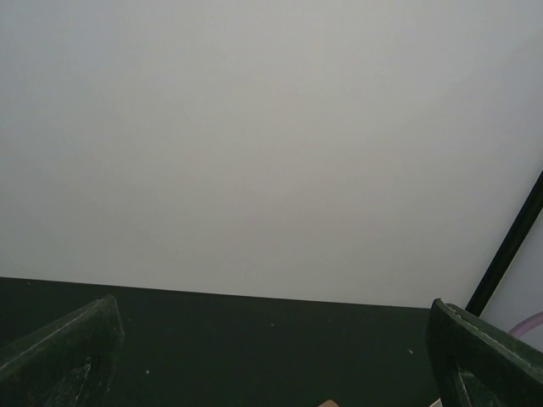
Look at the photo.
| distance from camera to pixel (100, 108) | 0.531 metres |
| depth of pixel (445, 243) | 0.836 metres |
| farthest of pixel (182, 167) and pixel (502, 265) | pixel (502, 265) |
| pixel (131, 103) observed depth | 0.539 metres |
